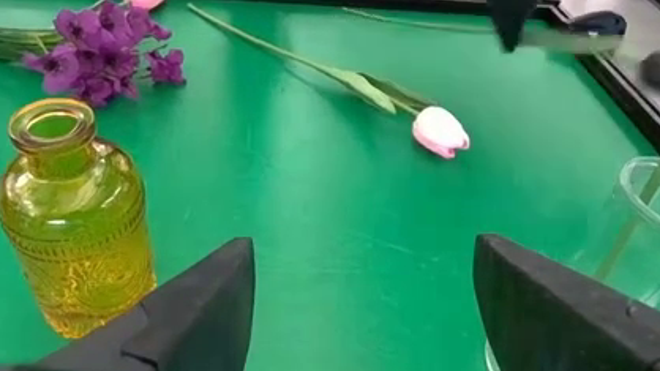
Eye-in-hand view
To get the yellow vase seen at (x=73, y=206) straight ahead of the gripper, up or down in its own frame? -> down
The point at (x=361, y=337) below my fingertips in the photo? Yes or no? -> yes
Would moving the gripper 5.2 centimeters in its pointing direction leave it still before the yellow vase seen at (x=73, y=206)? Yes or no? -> yes
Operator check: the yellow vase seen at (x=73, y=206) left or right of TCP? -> left
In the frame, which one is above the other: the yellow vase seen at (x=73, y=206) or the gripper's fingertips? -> the yellow vase seen at (x=73, y=206)
